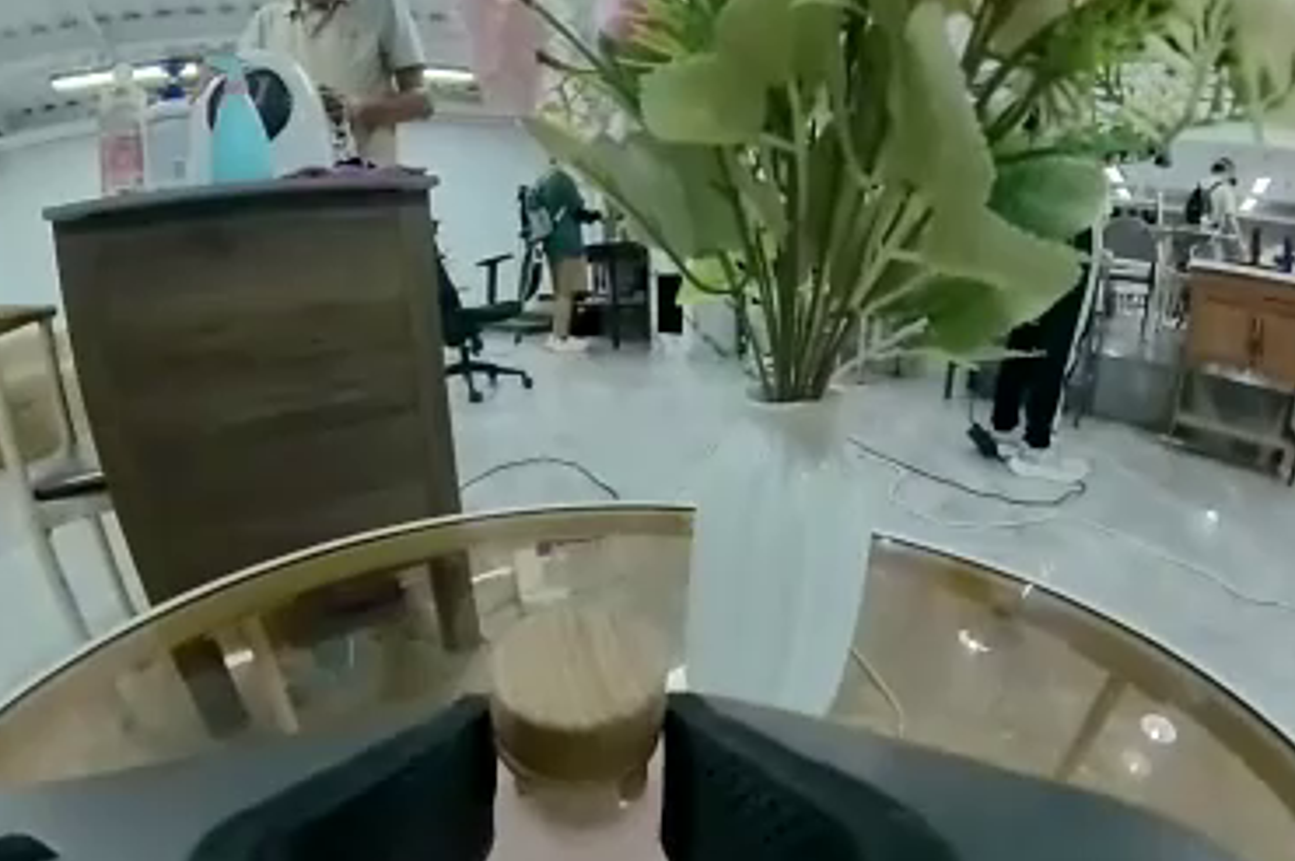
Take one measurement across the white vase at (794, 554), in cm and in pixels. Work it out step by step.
Physical span ≈ 5.6 cm
Edge pixels: (691, 548), (865, 559)
Span in the image = √((865 - 691)² + (559 - 548)²) = 174 px
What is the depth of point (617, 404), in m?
2.346
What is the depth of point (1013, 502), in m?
1.196
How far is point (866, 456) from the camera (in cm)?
157.6
